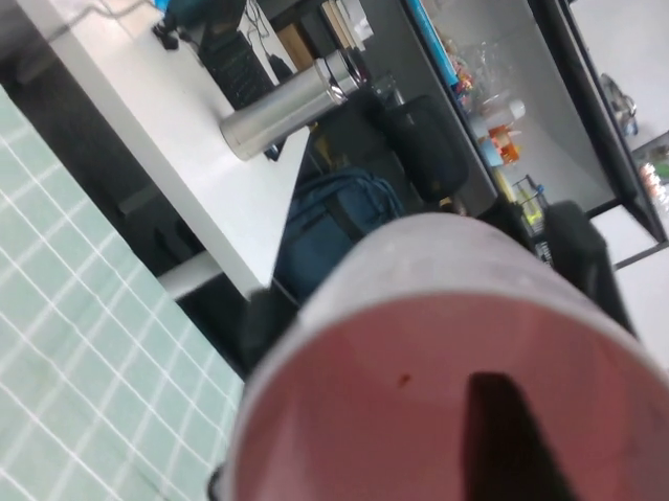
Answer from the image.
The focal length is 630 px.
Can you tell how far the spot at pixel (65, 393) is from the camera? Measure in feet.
1.4
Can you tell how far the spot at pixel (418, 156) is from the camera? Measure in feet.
6.4
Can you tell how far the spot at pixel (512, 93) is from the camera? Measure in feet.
7.8
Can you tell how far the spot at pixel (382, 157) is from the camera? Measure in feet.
6.6
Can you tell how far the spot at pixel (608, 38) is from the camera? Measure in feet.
8.1
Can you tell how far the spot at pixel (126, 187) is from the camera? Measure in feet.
4.9
